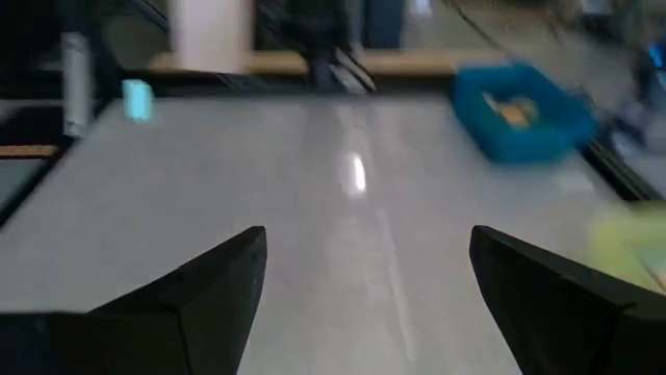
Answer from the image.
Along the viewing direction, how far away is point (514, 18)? Roughly 356.0 centimeters.
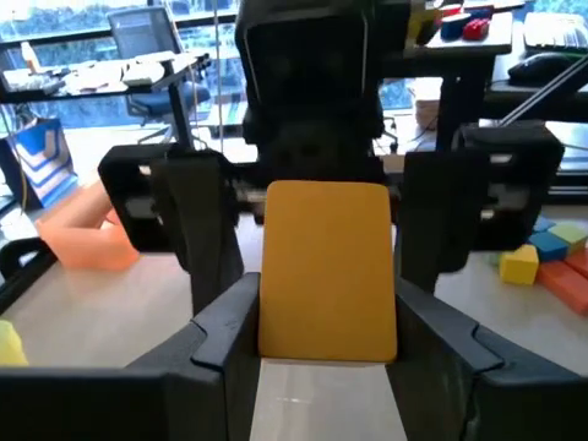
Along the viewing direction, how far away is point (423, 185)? Roughly 14.4 centimeters.
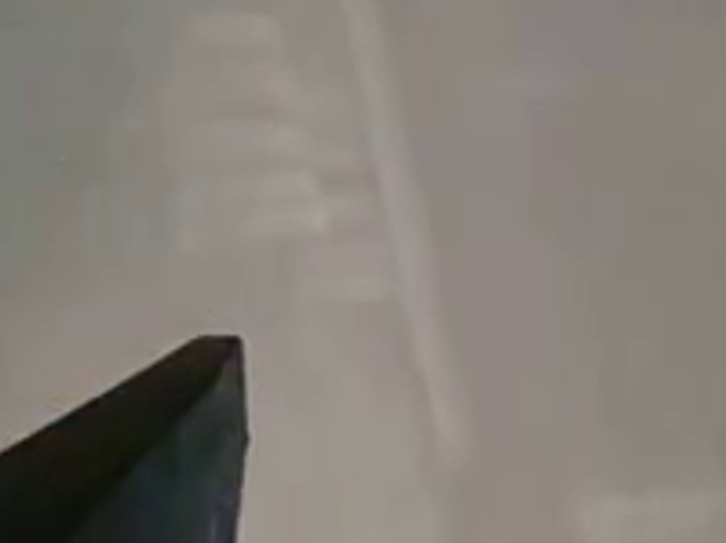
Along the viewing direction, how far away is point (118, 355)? Roughly 29.8 centimeters.
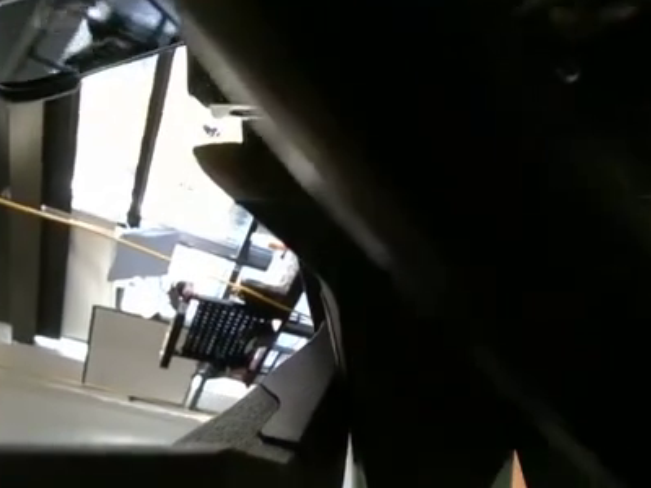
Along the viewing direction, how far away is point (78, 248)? Roughly 383.2 centimeters.
